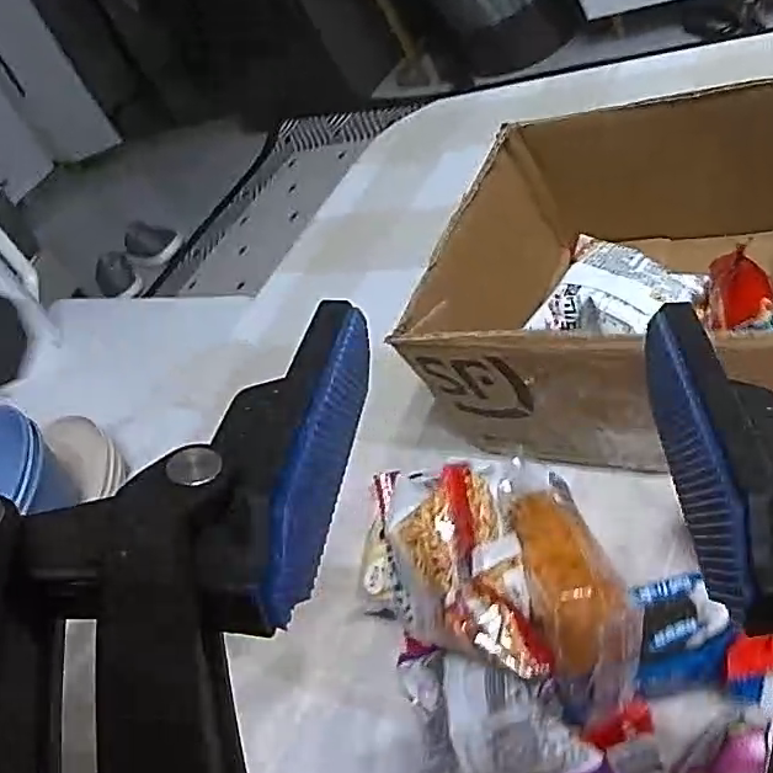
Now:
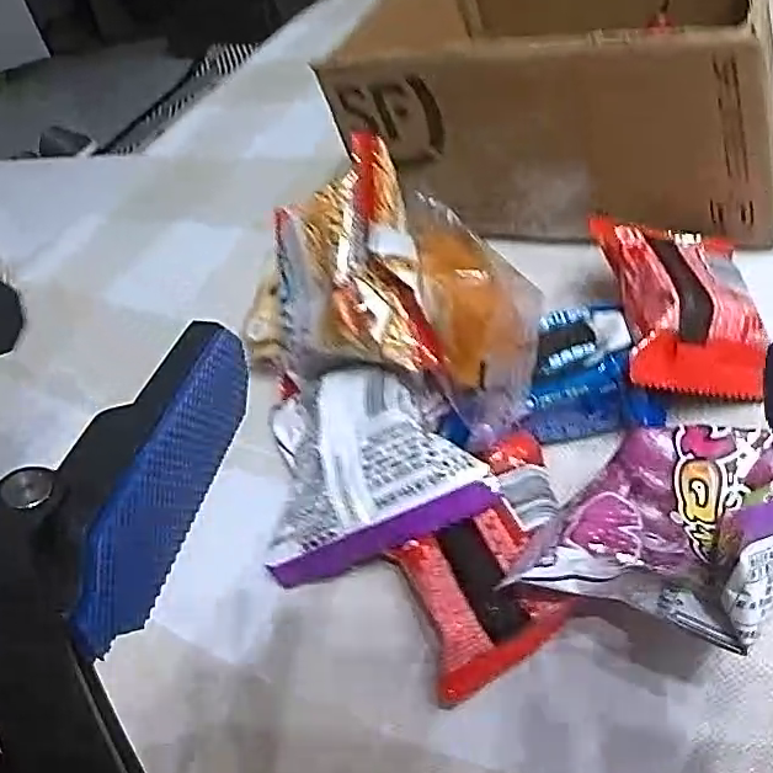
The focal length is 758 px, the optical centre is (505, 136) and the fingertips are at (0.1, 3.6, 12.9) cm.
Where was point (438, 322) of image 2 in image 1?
[545, 626]
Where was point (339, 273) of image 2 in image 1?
[446, 594]
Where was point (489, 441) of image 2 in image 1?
[602, 726]
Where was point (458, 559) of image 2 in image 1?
out of view
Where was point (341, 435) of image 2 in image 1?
[467, 723]
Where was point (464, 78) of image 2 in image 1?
[544, 358]
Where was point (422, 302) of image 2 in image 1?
[529, 607]
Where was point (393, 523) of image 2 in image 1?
out of view
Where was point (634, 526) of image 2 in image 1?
out of view
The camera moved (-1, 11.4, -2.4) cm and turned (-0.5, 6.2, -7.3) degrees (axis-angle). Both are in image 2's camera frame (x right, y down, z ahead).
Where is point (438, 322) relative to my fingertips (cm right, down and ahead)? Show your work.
Match in image 1: (545, 626)
Lens distortion: too large to triangulate
Depth ≈ 25.8 cm
Right of the camera ≈ -2.4 cm
Down from the camera ≈ 6.5 cm
From the fingertips = (right, down, depth) - fingertips = (-2.4, 6.5, 25.8) - (0.1, 3.6, 12.9) = (-2.5, 2.9, 12.9) cm
Between the fingers? no
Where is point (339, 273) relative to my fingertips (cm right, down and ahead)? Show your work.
Match in image 1: (446, 594)
Lens distortion: too large to triangulate
Depth ≈ 26.4 cm
Right of the camera ≈ -6.0 cm
Down from the camera ≈ 4.9 cm
From the fingertips = (right, down, depth) - fingertips = (-6.0, 4.9, 26.4) - (0.1, 3.6, 12.9) = (-6.1, 1.3, 13.5) cm
Between the fingers? no
